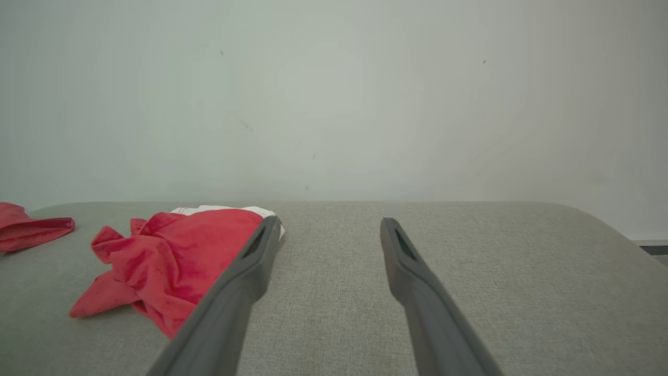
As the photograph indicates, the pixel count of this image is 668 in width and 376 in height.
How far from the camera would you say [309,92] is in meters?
0.566

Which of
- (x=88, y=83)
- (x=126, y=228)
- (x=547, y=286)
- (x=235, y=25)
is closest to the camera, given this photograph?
(x=547, y=286)

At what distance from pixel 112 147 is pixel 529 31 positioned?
102.2 centimetres

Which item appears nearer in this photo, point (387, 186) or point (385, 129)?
point (385, 129)

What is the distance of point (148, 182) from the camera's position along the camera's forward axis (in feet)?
2.382

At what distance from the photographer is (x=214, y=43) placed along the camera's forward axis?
0.537 metres

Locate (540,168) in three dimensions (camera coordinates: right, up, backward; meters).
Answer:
(0.503, 0.096, -0.597)

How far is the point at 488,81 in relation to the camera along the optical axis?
1.705ft

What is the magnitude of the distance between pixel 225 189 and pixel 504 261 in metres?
0.666

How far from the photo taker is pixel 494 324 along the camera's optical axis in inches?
8.11

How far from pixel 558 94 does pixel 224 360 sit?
2.411 feet

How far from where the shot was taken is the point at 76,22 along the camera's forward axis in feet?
1.766

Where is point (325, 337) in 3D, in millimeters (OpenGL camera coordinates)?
(-5, -104, -204)

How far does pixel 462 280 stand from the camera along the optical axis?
0.249 metres

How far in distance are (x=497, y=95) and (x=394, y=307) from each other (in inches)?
21.22

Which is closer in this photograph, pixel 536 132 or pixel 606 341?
pixel 606 341

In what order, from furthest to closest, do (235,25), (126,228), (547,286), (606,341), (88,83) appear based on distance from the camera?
(88,83) → (235,25) → (126,228) → (547,286) → (606,341)

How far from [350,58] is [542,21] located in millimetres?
373

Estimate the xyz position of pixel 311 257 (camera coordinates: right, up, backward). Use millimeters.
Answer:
(-24, -55, -286)

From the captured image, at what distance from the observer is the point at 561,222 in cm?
34.0

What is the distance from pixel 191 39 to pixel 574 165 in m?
0.922

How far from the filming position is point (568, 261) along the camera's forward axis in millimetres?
267

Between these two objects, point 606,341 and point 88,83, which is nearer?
point 606,341
